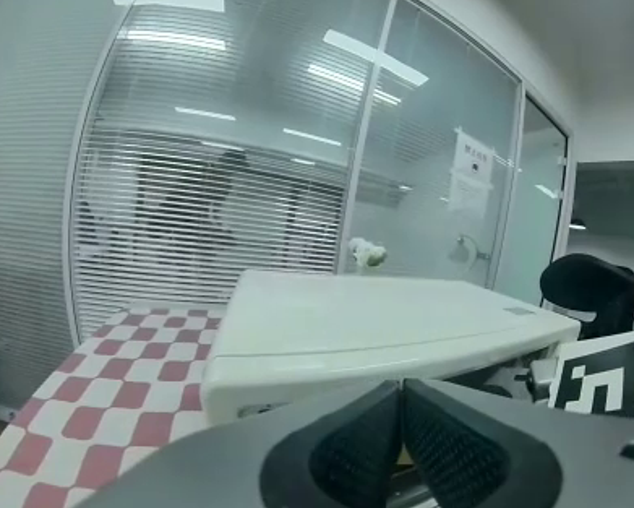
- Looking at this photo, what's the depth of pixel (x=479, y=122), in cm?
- 104.4 centimeters.
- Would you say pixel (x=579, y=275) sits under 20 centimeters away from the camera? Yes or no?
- No.
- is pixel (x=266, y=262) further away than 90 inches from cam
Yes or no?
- No.
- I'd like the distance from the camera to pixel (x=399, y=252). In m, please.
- 1.064 meters.
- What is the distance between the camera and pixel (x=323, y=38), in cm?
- 82.8 centimeters.
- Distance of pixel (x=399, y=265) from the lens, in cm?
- 107.5 centimeters.
